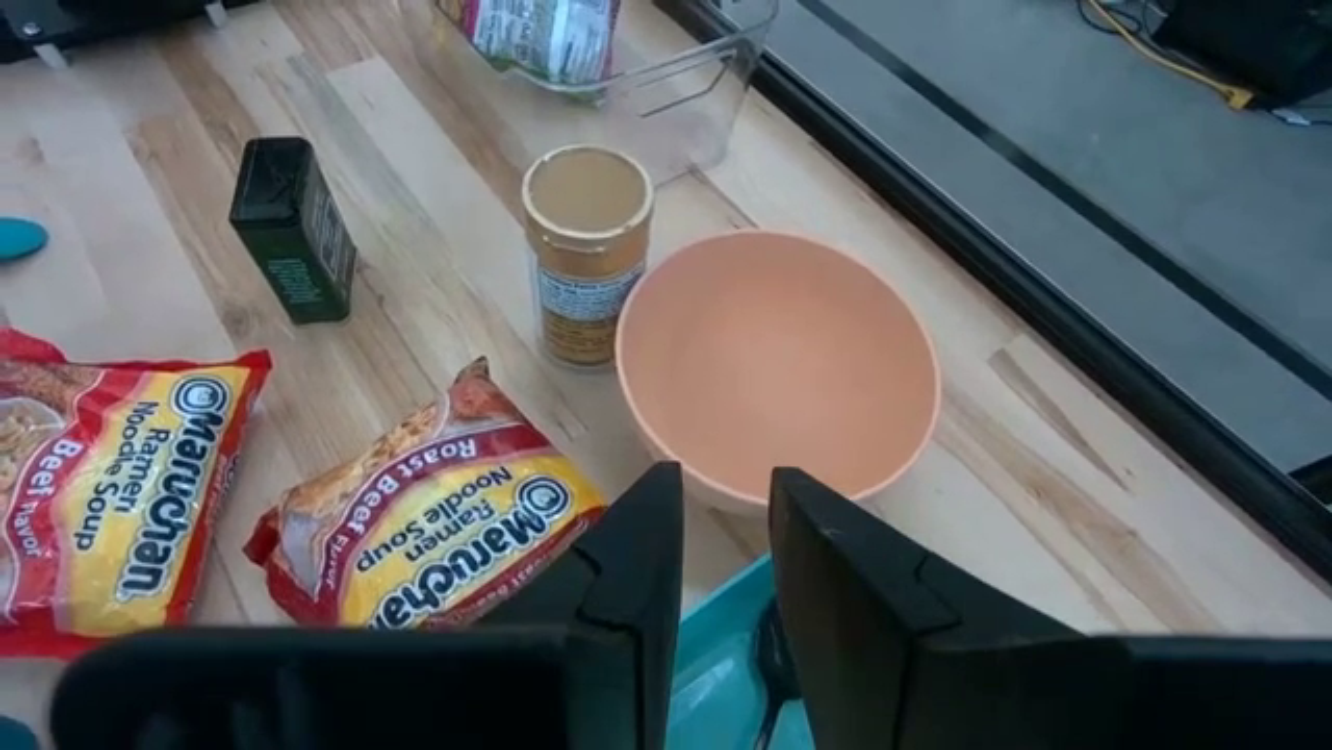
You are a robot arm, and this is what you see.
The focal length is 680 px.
ok so the teal tray and the peach bowl, which one is further away from the camera in this shot
peach bowl
I'm about to grab the small jar. How wide is it (mm)? Digits only.
50
How long is the small jar, as best you can tell (mm)? Digits only.
113
